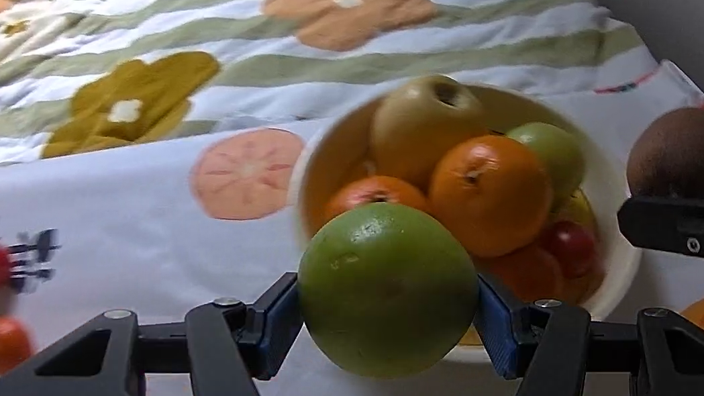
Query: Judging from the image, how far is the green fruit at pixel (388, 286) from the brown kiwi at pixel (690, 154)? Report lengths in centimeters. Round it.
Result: ~11 cm.
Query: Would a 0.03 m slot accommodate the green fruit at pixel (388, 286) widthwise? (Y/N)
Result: N.
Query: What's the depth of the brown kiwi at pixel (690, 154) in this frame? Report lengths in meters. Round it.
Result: ~0.15 m.
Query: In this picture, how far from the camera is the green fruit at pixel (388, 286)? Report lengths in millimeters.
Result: ~119 mm.
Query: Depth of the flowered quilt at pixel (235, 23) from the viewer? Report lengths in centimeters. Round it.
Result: ~79 cm.
